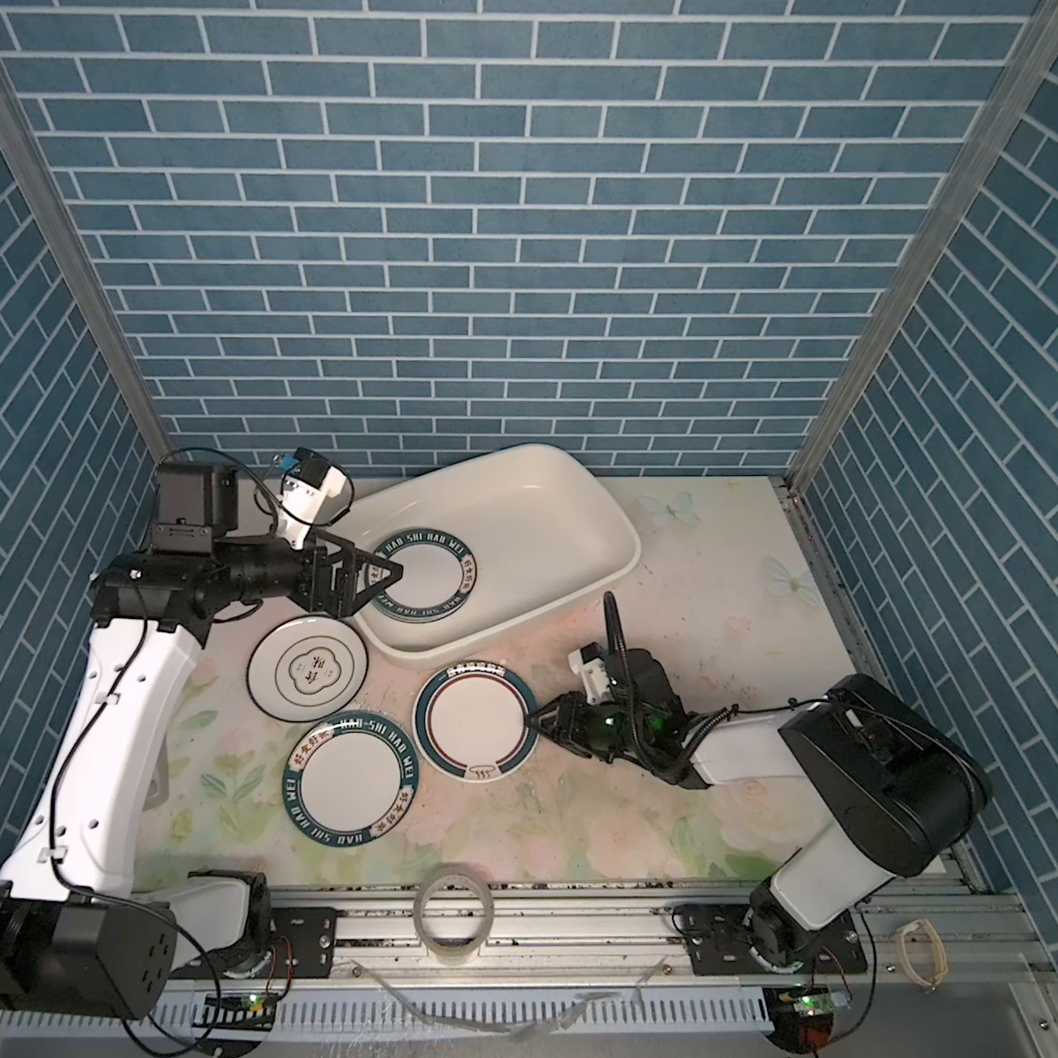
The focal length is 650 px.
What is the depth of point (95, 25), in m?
0.727
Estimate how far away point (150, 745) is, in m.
0.449
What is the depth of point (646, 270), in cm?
95.4
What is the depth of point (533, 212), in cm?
88.4
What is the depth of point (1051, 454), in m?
0.732
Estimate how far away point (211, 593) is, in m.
0.509
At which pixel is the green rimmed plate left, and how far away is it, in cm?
(350, 778), 86.7 cm
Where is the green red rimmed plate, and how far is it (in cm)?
(474, 720), 92.6 cm
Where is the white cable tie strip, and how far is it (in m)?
(521, 1031), 0.699 m
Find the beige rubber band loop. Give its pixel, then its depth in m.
(941, 948), 0.737 m
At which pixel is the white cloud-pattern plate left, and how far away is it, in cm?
(302, 669), 97.5 cm
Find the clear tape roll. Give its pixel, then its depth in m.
(448, 954), 0.721 m
